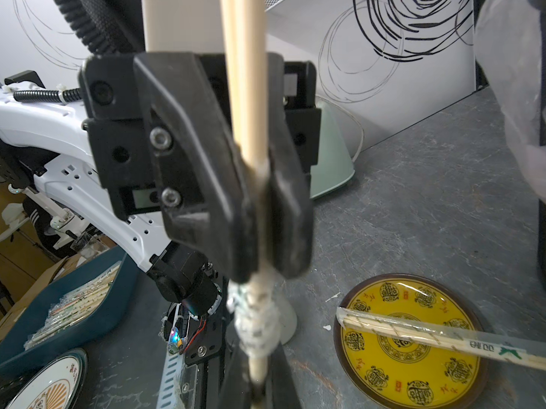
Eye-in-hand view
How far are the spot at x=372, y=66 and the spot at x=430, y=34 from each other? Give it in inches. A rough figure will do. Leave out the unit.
5
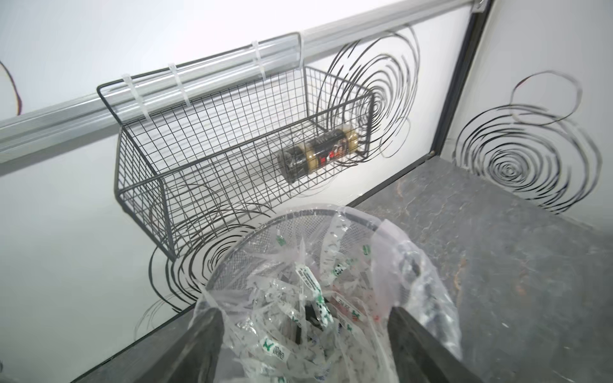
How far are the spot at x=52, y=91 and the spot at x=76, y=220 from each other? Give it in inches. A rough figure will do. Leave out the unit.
7
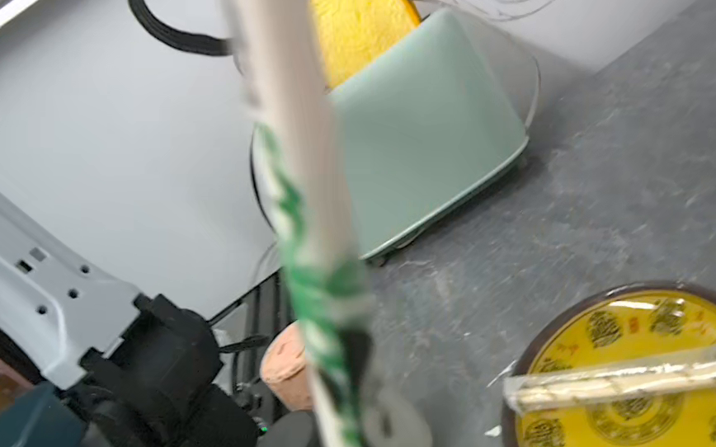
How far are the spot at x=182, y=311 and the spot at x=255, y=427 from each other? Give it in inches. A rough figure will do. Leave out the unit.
4
